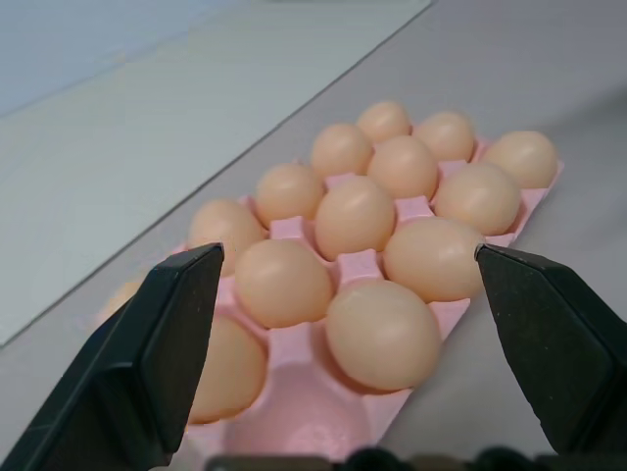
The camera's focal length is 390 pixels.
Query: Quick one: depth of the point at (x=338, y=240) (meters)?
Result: 0.182 meters
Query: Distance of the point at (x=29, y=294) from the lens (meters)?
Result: 0.242 meters
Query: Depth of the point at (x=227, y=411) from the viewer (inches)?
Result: 5.5 inches
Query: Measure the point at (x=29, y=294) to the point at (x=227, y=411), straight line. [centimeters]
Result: 18.3 centimeters
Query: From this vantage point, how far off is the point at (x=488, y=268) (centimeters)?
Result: 9.9 centimeters
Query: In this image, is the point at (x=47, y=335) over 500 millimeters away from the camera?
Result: no
